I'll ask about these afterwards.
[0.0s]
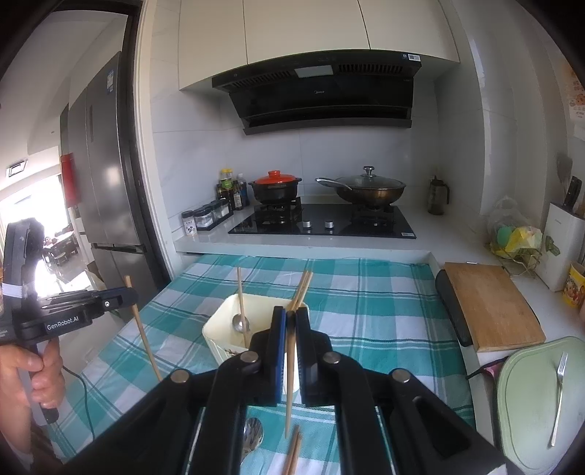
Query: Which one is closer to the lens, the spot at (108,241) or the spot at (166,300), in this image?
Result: the spot at (166,300)
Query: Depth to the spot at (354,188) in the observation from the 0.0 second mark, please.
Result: about 30.8 inches
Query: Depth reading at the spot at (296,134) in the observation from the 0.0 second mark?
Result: about 44.1 inches
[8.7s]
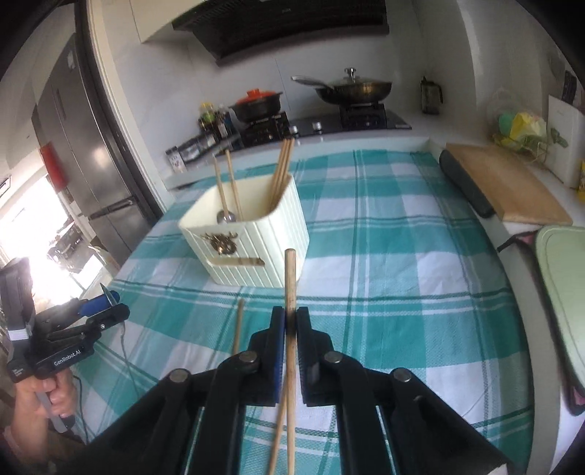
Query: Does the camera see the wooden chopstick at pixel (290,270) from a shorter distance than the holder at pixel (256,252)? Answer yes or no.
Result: yes
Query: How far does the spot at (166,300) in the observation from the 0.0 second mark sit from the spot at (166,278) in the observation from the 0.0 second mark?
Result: about 15.3 inches
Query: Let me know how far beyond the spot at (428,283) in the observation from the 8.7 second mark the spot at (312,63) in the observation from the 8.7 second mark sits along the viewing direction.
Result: about 22.4 inches
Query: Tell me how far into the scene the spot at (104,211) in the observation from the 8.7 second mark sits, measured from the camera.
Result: about 40.0 inches
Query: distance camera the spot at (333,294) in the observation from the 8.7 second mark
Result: about 11.7 inches
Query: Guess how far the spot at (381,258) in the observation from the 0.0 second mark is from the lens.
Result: about 27.2 inches
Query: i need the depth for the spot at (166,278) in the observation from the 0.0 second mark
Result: about 37.6 inches
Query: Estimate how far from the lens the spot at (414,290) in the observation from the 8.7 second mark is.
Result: about 10.4 inches
